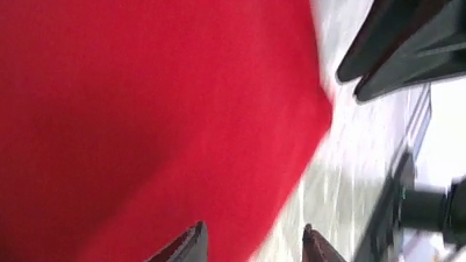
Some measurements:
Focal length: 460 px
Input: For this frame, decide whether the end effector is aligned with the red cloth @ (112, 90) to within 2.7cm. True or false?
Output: False
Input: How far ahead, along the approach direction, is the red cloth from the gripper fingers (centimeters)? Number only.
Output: 5.9
